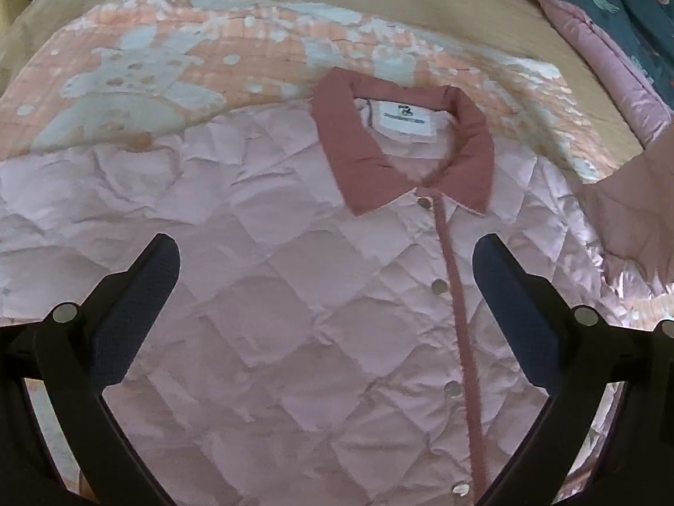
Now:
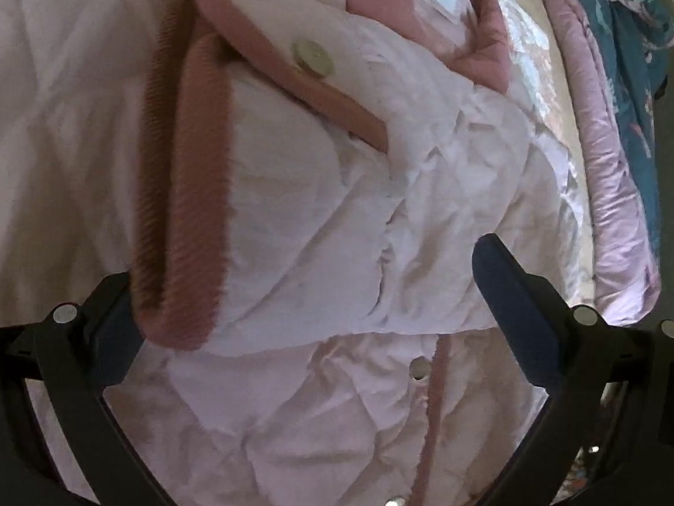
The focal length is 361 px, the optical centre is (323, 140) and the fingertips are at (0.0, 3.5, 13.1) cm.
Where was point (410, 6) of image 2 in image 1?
[387, 163]
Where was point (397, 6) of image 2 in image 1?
[377, 173]
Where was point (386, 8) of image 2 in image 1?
[370, 182]
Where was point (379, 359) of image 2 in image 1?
[410, 386]
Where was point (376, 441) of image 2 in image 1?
[426, 439]
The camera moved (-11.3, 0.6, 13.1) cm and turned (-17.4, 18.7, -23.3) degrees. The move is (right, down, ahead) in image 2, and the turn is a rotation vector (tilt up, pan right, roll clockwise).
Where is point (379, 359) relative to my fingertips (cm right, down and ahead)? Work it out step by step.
In image 1: (410, 386)
Lens distortion: large, but it mostly cancels out here
Without the rotation = (410, 386) rotated by (17.4, -18.7, 23.3) degrees = (218, 243)
Parallax in x = 218 - 379 = -161 px
Pixels from centre = 218 - 323 = -105 px
Depth = (focal length · move right - pixels from centre · move ahead) / parallax = (361 · (-11.3) - (-105) · 13.1) / (-161) = (-4079.3 - (-1375.5)) / (-161) = -2703.8 / (-161) = 16.8 cm
Right of the camera ≈ 3.0 cm
Down from the camera ≈ 11.8 cm
Offset = (right, down, depth) - fingertips = (3.0, 11.8, 16.8) - (0.0, 3.5, 13.1) = (3.0, 8.3, 3.7) cm
If I closed now, would that point be between the fingertips? no
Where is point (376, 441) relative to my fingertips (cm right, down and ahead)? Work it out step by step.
In image 1: (426, 439)
Lens distortion: too large to triangulate
Depth by eye ≈ 13.8 cm
Right of the camera ≈ 2.8 cm
Down from the camera ≈ 15.8 cm
Offset = (right, down, depth) - fingertips = (2.8, 15.8, 13.8) - (0.0, 3.5, 13.1) = (2.8, 12.3, 0.7) cm
If I closed now, would that point be between the fingertips? no
